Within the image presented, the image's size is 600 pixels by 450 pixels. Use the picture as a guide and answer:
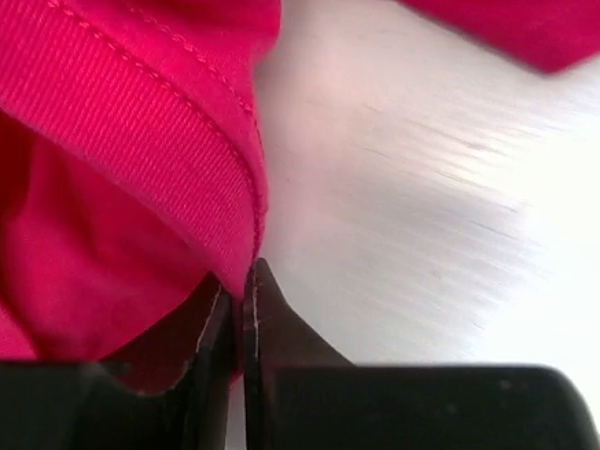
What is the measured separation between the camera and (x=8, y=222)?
0.160 metres

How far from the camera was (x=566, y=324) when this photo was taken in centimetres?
13.4

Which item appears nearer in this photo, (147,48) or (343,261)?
(147,48)

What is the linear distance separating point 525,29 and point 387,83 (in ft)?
0.115

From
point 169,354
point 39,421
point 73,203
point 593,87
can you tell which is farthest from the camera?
point 73,203

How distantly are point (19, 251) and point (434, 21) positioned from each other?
138mm

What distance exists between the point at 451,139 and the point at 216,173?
65mm

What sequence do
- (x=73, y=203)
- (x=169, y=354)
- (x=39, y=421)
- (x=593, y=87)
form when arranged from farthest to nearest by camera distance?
(x=73, y=203)
(x=593, y=87)
(x=169, y=354)
(x=39, y=421)

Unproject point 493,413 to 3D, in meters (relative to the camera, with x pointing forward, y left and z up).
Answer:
(0.034, -0.012, -0.012)

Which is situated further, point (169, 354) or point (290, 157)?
point (290, 157)

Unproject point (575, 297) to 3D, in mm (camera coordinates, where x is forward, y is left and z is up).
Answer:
(134, -66, -17)

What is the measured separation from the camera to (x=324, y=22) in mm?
151

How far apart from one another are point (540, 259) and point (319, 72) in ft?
0.250

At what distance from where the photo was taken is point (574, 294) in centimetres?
13.4

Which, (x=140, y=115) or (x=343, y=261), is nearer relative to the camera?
(x=140, y=115)

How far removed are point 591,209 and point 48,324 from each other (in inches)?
6.09

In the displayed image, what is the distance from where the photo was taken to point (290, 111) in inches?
6.04

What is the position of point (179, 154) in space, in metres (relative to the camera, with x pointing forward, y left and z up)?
(0.104, 0.024, 0.014)

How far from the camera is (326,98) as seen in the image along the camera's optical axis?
0.151 metres

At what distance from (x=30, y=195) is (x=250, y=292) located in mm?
88

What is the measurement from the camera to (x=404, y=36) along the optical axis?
0.477 ft

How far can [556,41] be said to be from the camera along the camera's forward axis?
0.131 metres

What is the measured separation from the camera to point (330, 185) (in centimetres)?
15.0
